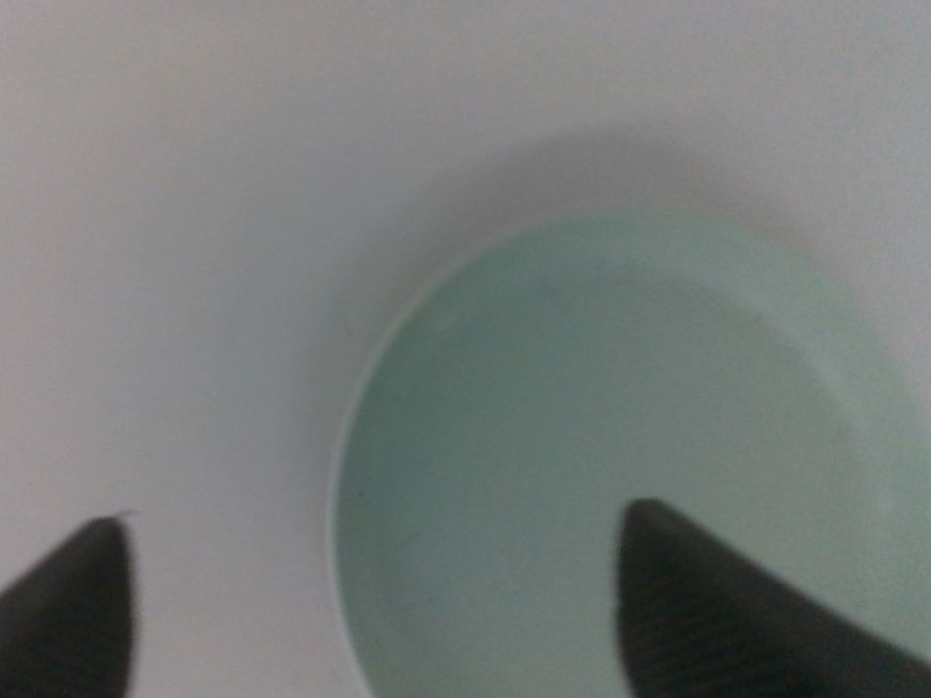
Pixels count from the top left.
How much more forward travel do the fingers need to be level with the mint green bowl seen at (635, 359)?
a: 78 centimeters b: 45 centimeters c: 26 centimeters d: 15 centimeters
d: 15 centimeters
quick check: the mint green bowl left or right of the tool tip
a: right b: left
a: right
